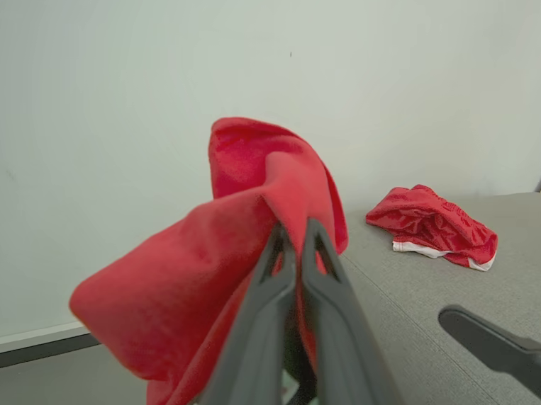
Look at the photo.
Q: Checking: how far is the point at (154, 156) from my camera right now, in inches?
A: approximately 23.0 inches
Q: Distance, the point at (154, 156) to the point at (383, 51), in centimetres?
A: approximately 50.3 centimetres
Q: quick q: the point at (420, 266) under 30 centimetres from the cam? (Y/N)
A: N
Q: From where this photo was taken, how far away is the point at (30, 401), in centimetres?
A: approximately 58.6 centimetres
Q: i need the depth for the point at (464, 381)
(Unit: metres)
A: approximately 0.406 metres
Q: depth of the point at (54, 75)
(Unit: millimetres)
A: approximately 464 millimetres
